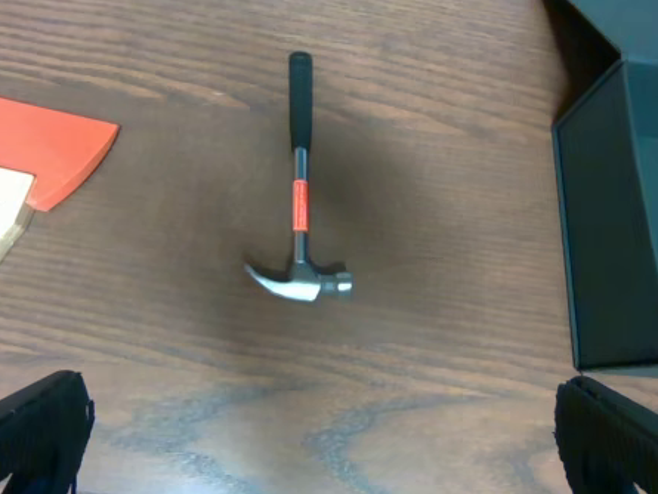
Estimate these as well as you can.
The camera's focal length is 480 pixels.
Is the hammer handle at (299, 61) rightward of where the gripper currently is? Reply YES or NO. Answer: NO
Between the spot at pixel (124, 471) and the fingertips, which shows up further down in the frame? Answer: In the frame, the spot at pixel (124, 471) appears further down.
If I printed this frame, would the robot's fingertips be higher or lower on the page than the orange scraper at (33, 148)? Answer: In the frame, the robot's fingertips appear lower than the orange scraper at (33, 148).
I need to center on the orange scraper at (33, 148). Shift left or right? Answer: Left, as far as I can tell.
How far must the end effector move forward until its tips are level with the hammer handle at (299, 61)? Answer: About 11.8 in along the axis.
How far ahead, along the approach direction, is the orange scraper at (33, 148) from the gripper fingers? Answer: 9.0 in or so.
